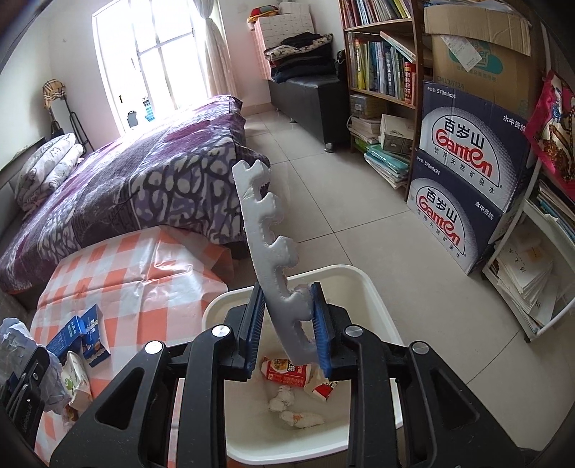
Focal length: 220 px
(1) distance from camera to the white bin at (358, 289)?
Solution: about 28.7 cm
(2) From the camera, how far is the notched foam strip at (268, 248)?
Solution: about 11.3 cm
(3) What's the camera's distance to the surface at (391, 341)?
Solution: about 21.3 cm
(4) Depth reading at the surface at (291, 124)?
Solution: about 162.8 cm
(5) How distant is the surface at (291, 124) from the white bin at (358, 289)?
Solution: about 165.2 cm
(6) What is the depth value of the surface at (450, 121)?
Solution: about 41.5 cm
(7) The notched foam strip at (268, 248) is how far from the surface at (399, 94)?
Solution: about 81.8 cm
